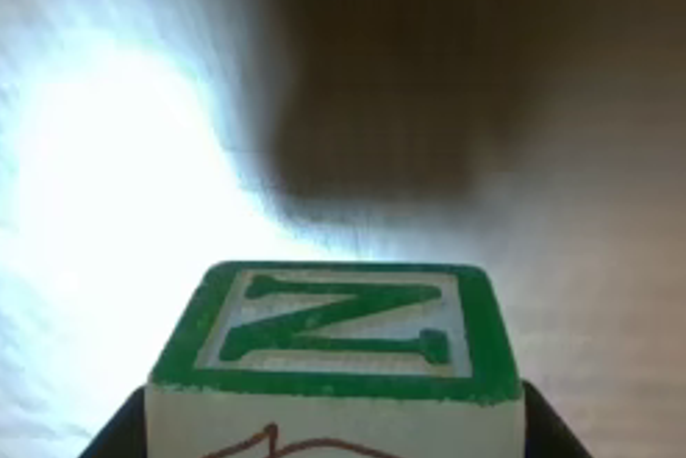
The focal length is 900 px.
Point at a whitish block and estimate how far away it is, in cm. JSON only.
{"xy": [334, 392], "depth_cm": 7.4}
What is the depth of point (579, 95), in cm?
11.4
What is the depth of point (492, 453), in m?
0.073
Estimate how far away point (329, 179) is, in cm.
12.0
